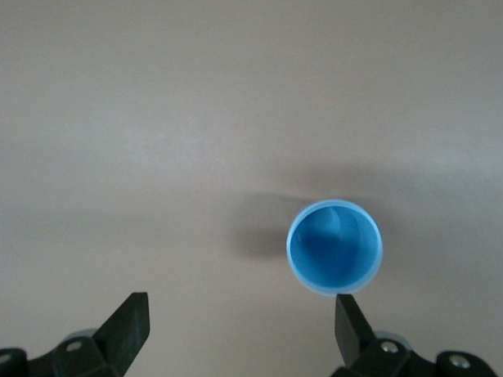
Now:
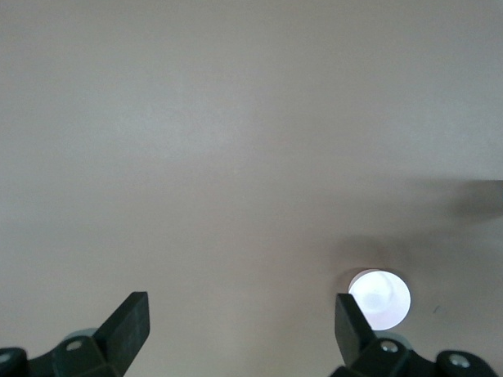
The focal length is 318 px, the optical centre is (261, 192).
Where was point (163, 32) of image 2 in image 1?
[113, 61]
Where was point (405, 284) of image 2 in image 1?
out of view
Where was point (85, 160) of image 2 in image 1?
out of view
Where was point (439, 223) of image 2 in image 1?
out of view
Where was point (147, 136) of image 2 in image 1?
[82, 229]
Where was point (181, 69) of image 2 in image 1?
[141, 125]
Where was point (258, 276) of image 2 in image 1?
out of view
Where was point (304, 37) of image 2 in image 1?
[350, 83]
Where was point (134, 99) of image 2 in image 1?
[61, 168]
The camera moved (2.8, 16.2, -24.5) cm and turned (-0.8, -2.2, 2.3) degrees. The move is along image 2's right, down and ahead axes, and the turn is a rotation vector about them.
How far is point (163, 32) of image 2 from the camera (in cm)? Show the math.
Same point in image 1: (113, 61)
Lens distortion: small
With the camera's turn undone = (113, 61) rotated by (0.8, 2.2, -2.3) degrees = (122, 64)
Shift in x = 122 - 163 = -41 px
Pixels from centre = 122 - 261 = -139 px
Depth = (focal length * move right - pixels from centre * move ahead) / shift = (318 * 2.8 - (-139) * (-24.5)) / (-41) = (890.4 - 3405.5) / (-41) = -2515.1 / (-41) = 61.3 cm
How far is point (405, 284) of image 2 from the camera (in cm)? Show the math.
Same point in image 1: out of view, so can't triangulate
Depth ~ 62.0 cm
